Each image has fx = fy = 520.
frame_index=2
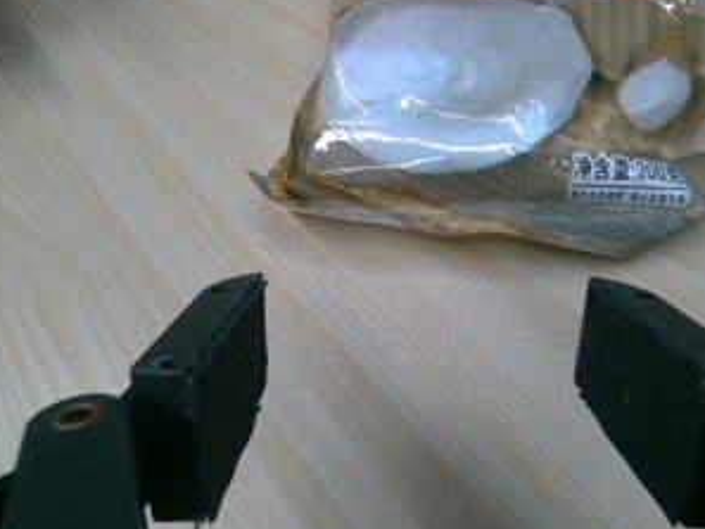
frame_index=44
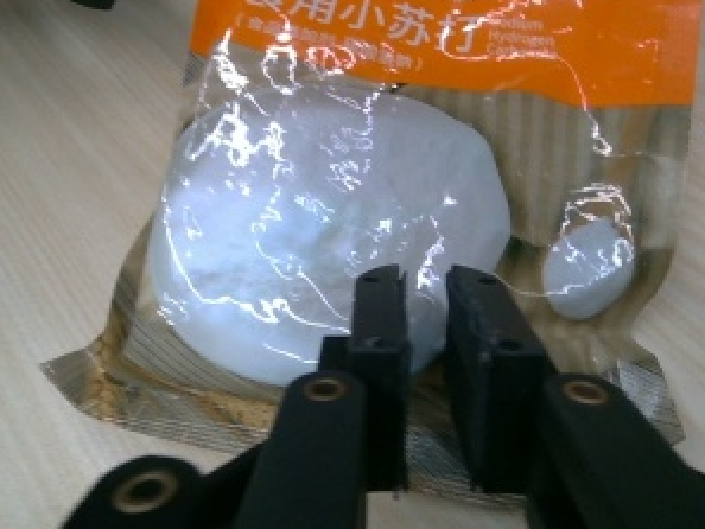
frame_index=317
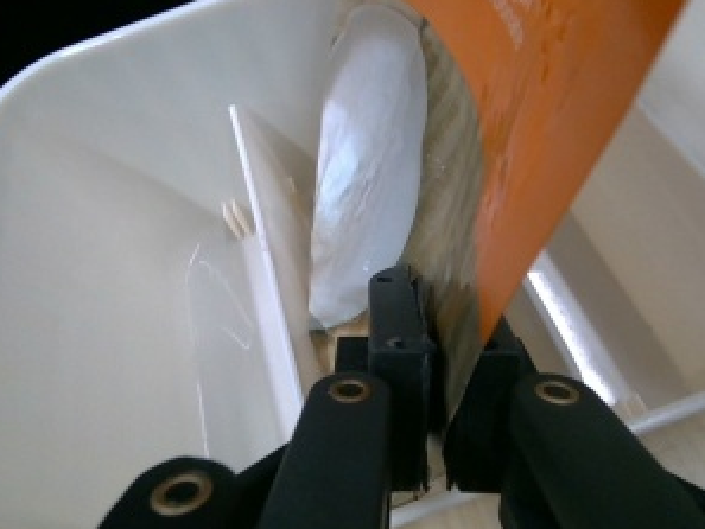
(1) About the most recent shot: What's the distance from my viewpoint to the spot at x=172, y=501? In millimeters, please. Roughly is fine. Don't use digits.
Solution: Fifty-four millimetres
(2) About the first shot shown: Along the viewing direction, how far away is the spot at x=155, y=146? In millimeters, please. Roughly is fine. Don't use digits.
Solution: Two hundred fourteen millimetres
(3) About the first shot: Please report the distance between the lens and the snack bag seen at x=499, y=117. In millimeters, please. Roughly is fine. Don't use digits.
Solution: One hundred fifty-nine millimetres
